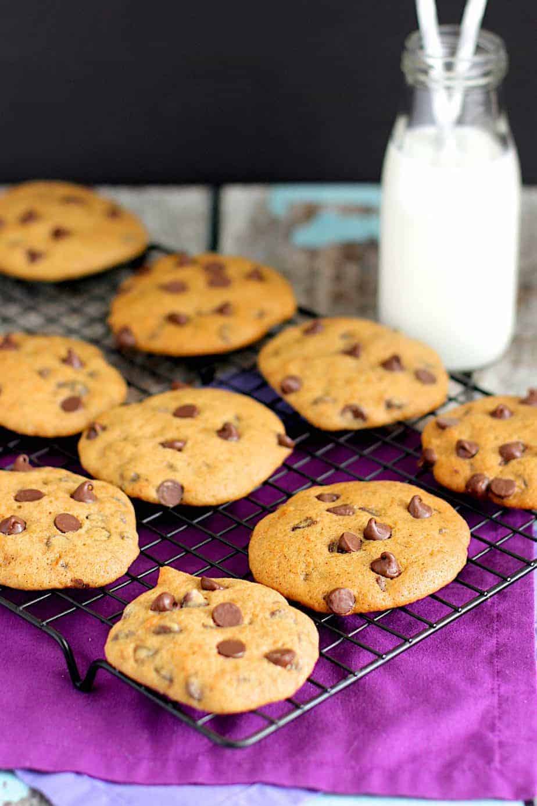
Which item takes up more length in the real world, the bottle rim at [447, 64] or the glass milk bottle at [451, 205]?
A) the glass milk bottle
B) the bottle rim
A

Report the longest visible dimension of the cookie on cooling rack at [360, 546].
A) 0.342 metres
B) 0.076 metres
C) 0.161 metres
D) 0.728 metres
B

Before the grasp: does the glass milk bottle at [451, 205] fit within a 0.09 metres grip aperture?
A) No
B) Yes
B

